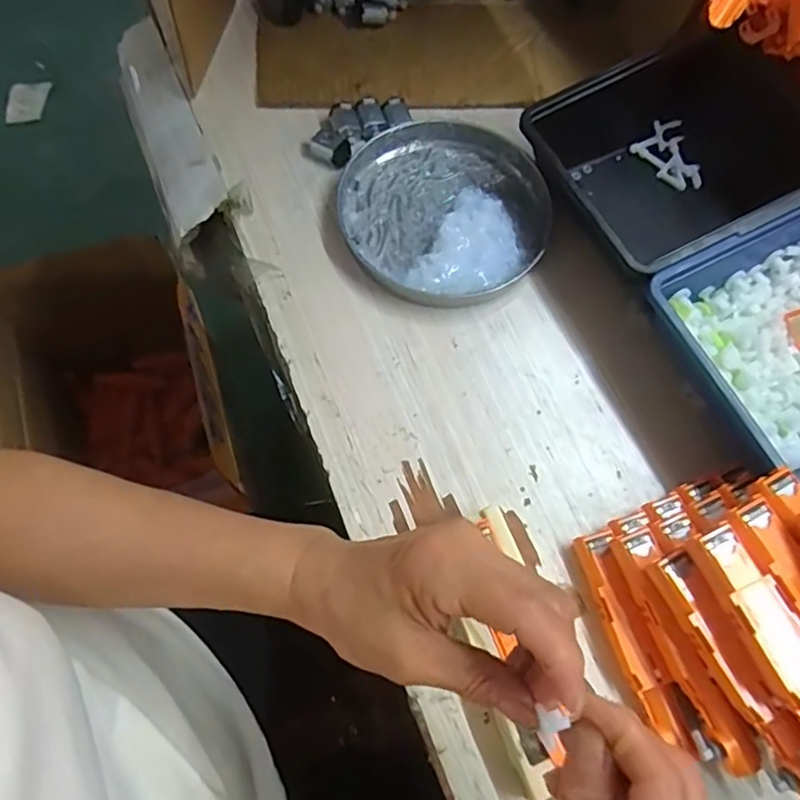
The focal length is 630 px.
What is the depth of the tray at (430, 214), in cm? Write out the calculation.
Edges: (336, 210), (552, 210)
Actual span ≈ 15.1 cm
Apparent span = 552 - 336 = 216 px
Distance from the camera = focal length * actual span / apparent span = 630 * 15.1 / 216 = 44.0 cm
